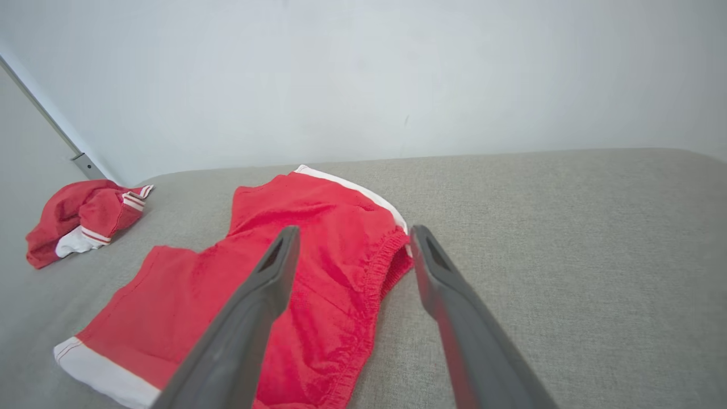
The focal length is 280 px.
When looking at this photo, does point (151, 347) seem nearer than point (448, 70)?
Yes

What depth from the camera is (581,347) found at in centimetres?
18.2

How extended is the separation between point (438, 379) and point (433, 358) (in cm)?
1.4

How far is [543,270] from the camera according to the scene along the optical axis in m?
0.229

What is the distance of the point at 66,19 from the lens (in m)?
0.594

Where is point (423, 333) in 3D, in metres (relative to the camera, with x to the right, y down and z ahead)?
(0.047, 0.098, 0.210)

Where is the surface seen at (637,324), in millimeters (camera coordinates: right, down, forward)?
(192, 84, 184)

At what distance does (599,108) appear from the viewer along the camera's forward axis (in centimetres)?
43.4

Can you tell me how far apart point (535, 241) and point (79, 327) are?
1.601ft

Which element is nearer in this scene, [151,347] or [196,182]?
[151,347]

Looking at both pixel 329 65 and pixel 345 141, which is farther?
pixel 345 141

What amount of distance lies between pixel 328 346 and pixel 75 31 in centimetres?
91.7

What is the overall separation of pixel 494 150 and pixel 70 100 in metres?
1.121

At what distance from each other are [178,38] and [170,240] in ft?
1.478

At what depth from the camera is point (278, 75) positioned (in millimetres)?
552

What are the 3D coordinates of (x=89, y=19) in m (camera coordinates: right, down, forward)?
(-0.605, -0.412, 0.581)

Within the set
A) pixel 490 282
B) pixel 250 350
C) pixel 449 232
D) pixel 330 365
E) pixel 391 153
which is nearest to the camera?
pixel 250 350

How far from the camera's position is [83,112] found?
767 mm

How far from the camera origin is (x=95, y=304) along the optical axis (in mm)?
315

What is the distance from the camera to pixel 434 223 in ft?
0.962

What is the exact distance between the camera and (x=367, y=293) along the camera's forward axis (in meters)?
0.214

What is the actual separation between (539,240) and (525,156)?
17.1 centimetres

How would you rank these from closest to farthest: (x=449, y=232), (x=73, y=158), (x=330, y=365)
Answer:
(x=330, y=365) < (x=449, y=232) < (x=73, y=158)
